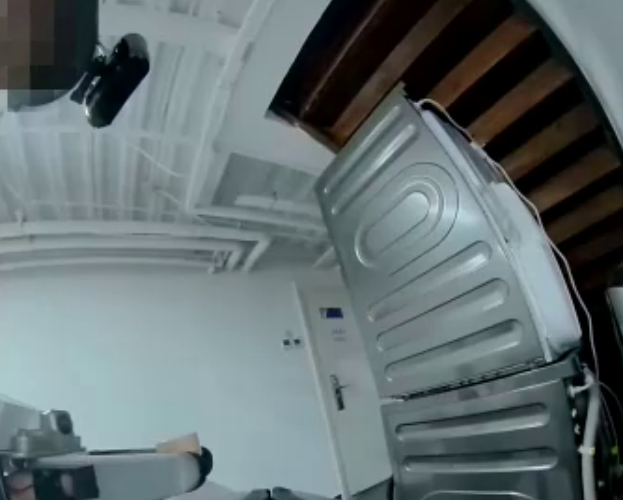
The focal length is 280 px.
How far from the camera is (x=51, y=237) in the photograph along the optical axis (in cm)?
149.4

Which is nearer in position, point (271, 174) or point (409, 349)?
point (409, 349)

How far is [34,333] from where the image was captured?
53.40 inches

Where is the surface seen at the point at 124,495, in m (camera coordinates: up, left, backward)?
(-0.133, 0.108, -0.098)

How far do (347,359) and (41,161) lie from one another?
2877 millimetres

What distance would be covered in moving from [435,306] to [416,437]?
0.355m

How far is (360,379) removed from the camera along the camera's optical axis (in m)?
2.504

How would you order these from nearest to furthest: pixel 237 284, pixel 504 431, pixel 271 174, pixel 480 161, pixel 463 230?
1. pixel 504 431
2. pixel 463 230
3. pixel 480 161
4. pixel 271 174
5. pixel 237 284

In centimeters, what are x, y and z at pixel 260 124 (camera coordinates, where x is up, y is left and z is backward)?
(70.9, 26.7, -159.0)

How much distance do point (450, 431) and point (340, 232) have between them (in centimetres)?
69.9

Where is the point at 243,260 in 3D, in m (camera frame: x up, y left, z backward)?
(-0.076, 0.592, -2.464)

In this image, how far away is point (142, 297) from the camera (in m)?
1.913

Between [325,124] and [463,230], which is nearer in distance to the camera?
[463,230]

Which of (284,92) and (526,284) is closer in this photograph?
(526,284)

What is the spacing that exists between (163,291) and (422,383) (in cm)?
199.5

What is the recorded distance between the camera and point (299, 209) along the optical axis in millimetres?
2228

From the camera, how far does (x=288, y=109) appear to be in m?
1.729

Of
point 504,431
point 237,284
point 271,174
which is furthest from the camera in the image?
point 237,284

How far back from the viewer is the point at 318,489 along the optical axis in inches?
67.06

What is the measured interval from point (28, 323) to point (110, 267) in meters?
0.746

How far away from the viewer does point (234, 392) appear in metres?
1.844

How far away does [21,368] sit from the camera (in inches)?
46.52

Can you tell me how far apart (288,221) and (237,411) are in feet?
4.936
